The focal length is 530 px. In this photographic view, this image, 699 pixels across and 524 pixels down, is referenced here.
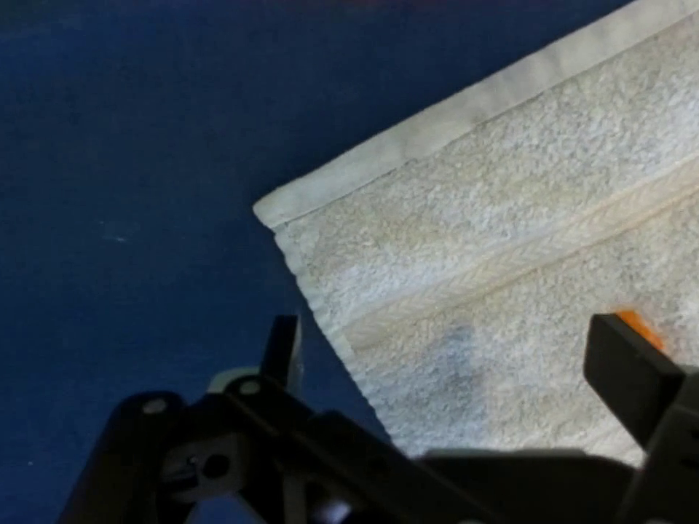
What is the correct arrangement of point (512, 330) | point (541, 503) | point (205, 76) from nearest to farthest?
point (541, 503)
point (205, 76)
point (512, 330)

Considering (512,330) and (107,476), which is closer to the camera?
(107,476)

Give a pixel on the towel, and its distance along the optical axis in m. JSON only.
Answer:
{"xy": [495, 211], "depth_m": 0.213}

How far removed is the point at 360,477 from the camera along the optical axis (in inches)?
3.23

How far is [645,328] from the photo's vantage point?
226 millimetres

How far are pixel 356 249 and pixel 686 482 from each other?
149 millimetres

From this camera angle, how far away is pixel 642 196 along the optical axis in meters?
0.216

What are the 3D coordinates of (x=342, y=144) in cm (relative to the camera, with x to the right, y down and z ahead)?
(-0.3, -4.7, 21.2)

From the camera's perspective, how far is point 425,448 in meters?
0.237

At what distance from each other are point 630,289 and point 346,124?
0.136 m

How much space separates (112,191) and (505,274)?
16.4 cm

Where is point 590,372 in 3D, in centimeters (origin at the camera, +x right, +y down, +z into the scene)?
(7.2, 3.3, 16.0)

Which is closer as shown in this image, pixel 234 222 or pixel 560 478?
pixel 560 478

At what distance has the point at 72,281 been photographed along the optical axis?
222 mm

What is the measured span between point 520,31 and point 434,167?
0.196 ft

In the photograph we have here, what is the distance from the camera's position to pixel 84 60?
202 millimetres

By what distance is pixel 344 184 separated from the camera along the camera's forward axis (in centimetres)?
21.3

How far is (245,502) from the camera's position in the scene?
0.368ft
